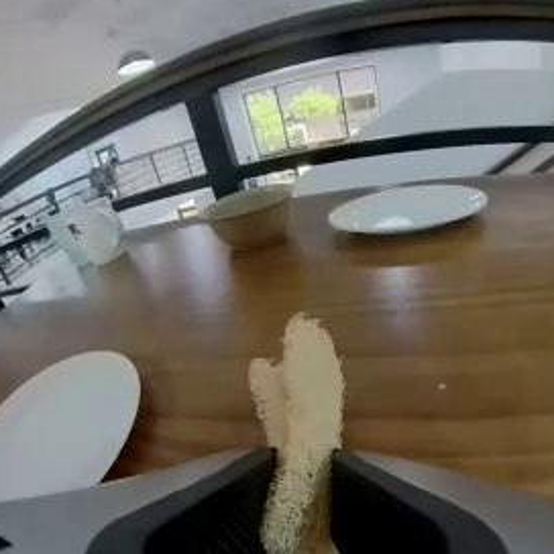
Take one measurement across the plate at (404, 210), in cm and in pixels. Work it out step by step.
Actual size ~ 17.2 cm
Edges: (328, 219), (488, 199)
Apparent size = sqrt((488 - 328)**2 + (219 - 199)**2) = 161 px
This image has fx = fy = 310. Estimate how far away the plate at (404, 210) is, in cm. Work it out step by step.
Depth = focal length * actual size / apparent size = 310 * 17.2 / 161 = 33.1 cm
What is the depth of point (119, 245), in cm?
44.7
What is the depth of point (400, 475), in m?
0.08
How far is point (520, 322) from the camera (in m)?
0.16
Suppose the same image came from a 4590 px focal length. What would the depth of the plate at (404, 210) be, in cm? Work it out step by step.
Depth = focal length * actual size / apparent size = 4590 * 17.2 / 161 = 490.4 cm
